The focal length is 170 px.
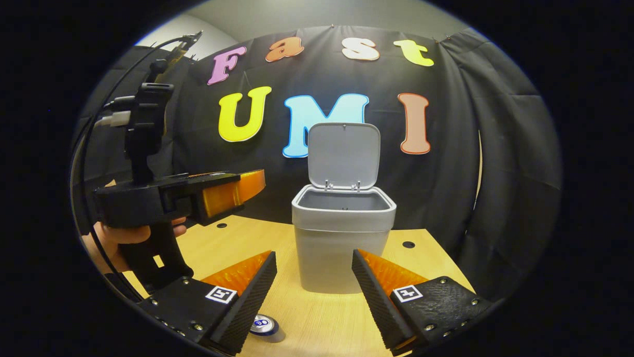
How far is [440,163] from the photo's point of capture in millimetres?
589

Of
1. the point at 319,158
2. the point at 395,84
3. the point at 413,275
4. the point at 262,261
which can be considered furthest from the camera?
the point at 395,84

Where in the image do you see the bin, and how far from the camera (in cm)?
[338,260], 29.0 cm

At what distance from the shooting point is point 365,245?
0.895ft

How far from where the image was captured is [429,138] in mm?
575

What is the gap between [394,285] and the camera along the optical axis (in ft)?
0.259

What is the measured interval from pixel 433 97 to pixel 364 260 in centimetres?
81.6

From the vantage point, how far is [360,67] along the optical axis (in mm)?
569

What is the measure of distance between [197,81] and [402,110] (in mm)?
1236

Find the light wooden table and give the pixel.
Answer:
[323, 323]

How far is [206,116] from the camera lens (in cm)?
71.4

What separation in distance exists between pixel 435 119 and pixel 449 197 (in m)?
0.420

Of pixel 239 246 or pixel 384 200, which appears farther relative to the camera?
pixel 239 246

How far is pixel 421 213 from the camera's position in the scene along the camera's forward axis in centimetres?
65.6

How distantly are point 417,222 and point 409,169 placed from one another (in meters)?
0.301

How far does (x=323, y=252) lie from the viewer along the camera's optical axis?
0.953 ft

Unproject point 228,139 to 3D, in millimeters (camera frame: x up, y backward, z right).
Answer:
(218, -709, -431)

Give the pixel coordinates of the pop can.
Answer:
[265,325]

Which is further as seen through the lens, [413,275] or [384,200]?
[384,200]

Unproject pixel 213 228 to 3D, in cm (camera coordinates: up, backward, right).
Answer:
(-26.4, -64.1, -49.4)
